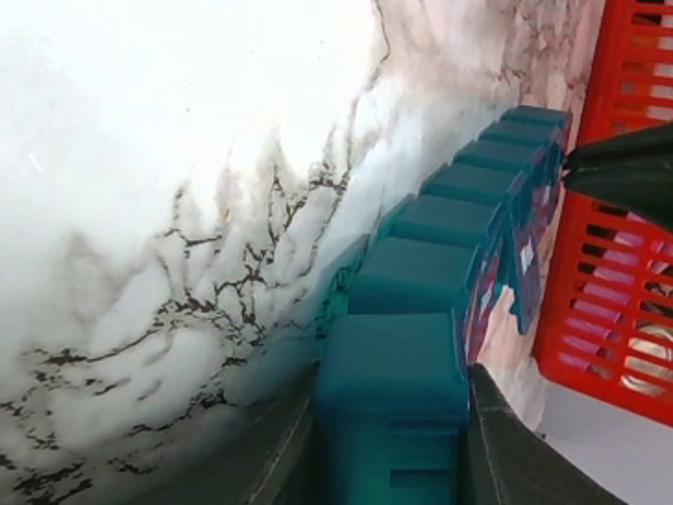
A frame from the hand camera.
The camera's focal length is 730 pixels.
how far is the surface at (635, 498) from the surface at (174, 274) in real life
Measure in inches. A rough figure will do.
approx. 34 inches
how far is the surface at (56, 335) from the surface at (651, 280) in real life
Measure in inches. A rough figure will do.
approx. 19 inches
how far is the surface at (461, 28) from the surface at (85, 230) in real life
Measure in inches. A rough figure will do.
approx. 5 inches
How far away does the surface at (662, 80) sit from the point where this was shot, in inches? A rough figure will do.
approx. 19 inches
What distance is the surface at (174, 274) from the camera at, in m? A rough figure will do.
approx. 0.10 meters
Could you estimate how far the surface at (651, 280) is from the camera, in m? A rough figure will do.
approx. 0.49 meters
